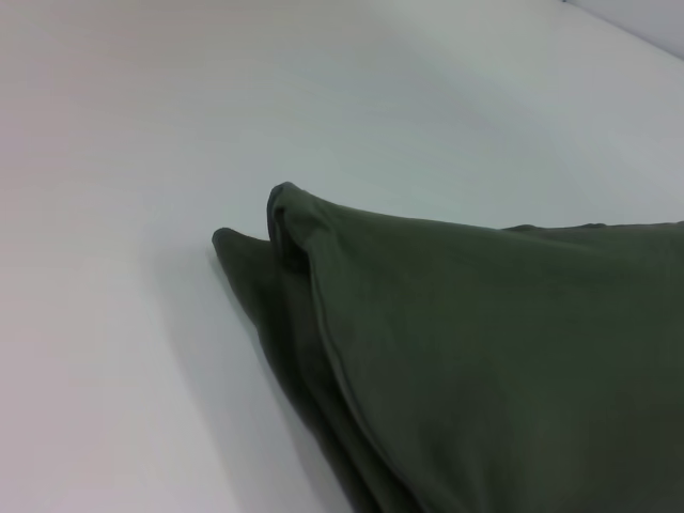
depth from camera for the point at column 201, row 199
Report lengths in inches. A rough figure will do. Roughly 15 inches.
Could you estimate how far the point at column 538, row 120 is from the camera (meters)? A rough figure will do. Roughly 0.64 meters.
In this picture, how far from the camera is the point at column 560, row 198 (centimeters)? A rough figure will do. Roughly 50 centimeters.
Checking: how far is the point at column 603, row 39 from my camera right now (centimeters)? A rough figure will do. Roughly 107 centimeters.
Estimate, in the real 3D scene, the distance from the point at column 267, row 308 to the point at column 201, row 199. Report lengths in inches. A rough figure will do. Roughly 4 inches.
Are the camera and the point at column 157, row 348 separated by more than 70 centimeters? No.
